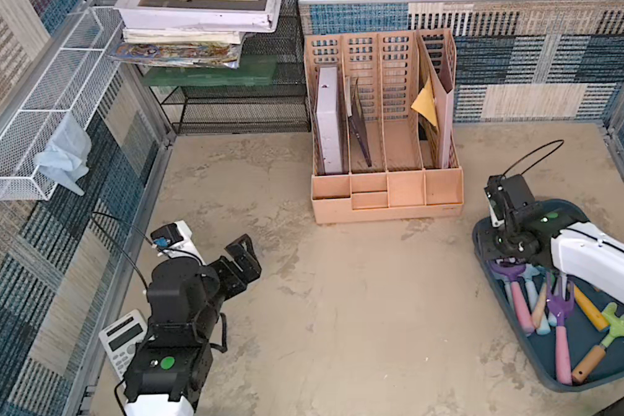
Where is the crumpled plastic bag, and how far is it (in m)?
(65, 160), 0.673 m
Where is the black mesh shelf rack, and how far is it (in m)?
(280, 106), 1.228 m
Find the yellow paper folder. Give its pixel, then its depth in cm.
(424, 106), 91.2 cm
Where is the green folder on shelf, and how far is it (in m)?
(251, 71), 1.032 m
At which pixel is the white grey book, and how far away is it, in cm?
(329, 110), 97.0 cm
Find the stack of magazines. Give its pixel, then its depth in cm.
(171, 48), 83.8 cm
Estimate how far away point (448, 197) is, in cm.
104.6
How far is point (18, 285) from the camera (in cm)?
75.9
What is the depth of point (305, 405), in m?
0.815
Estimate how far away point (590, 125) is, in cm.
125.9
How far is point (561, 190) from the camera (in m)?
1.103
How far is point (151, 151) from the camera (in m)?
1.231
